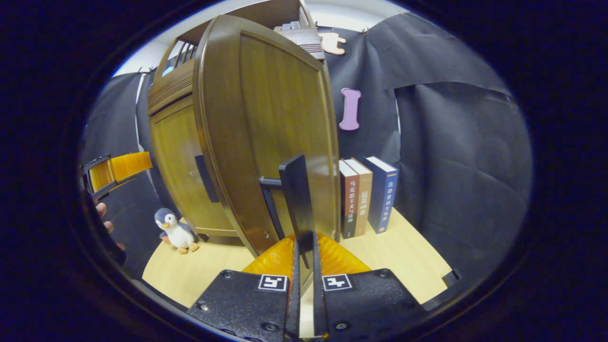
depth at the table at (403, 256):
34.5 cm
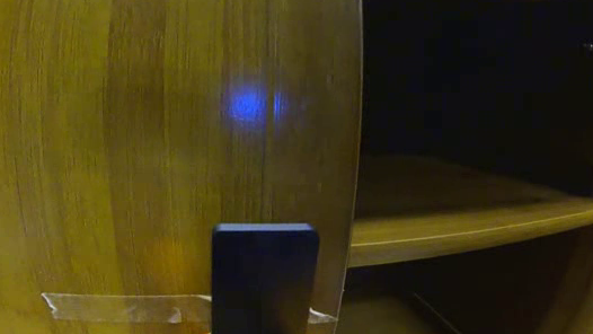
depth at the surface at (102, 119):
10.7 cm
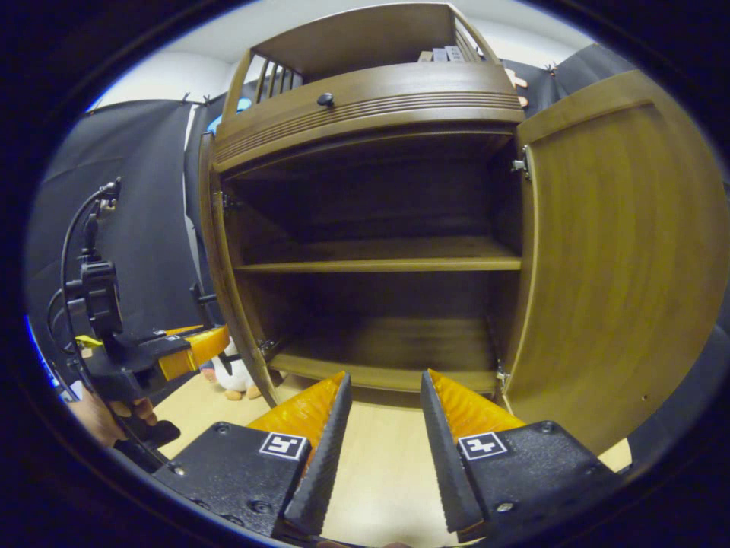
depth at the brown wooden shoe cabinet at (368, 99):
27.4 cm
